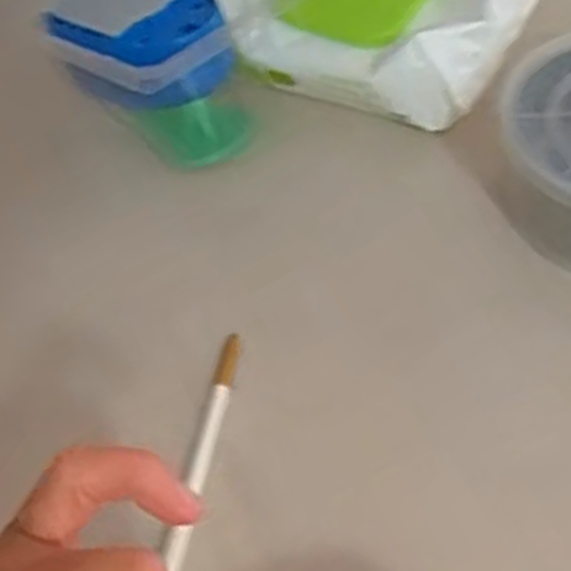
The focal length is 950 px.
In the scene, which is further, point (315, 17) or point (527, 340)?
point (315, 17)

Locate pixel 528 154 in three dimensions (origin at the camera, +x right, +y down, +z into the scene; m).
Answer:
(0.107, -0.058, 0.412)

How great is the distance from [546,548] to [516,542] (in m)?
0.011

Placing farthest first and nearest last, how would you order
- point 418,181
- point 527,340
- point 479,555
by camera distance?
point 418,181 → point 527,340 → point 479,555

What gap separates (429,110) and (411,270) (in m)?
0.092

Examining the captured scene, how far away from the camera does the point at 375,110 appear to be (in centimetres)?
48.7

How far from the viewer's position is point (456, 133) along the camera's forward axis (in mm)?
490

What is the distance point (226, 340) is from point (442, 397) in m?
0.100

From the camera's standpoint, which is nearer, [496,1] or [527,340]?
[527,340]

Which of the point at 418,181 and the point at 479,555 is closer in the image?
the point at 479,555

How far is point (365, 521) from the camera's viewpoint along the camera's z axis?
0.370 meters

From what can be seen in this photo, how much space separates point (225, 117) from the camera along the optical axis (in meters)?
0.529

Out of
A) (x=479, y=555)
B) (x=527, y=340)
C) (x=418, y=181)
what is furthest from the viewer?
(x=418, y=181)

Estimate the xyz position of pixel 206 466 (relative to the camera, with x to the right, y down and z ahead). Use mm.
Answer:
(-31, 73, 396)

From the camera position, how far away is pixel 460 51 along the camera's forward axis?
1.546ft

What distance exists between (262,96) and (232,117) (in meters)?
0.020

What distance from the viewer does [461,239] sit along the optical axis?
0.449 m

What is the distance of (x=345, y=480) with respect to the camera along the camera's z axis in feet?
1.250

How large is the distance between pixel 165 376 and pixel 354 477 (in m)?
0.099

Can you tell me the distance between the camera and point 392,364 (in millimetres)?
414

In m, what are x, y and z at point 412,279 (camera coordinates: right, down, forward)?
(0.059, -0.003, 0.442)

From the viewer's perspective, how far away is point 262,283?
0.451 meters

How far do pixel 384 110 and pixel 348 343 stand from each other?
133 mm
